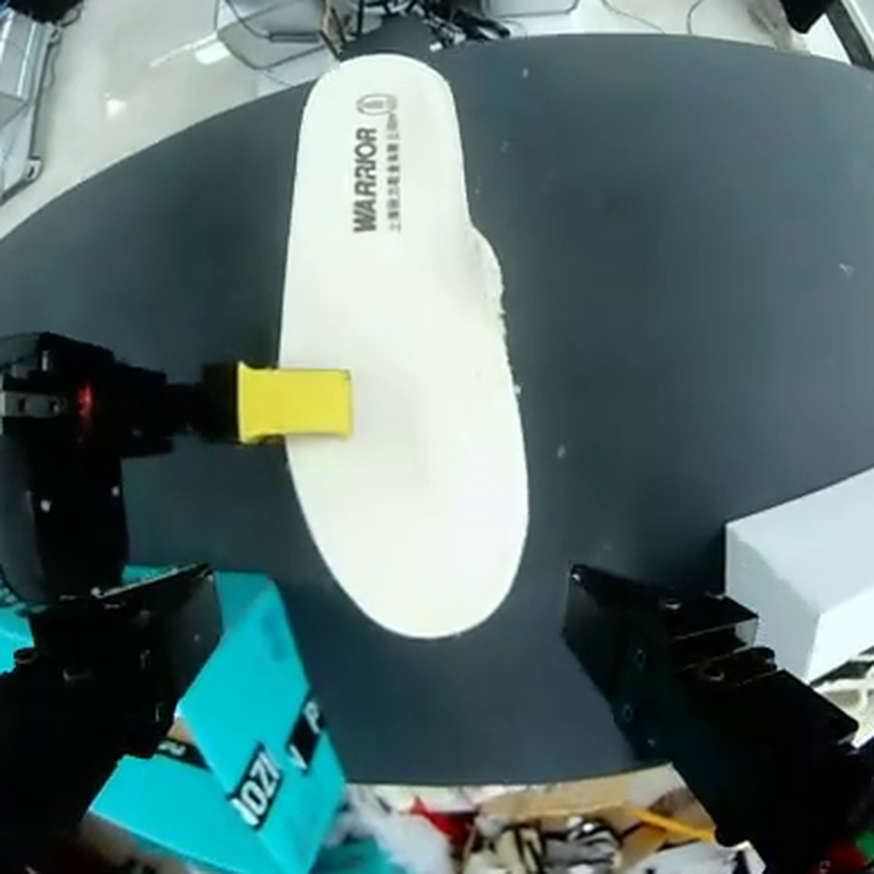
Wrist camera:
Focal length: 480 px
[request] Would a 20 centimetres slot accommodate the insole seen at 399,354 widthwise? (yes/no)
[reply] yes
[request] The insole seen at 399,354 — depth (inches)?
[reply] About 6.6 inches from the camera.
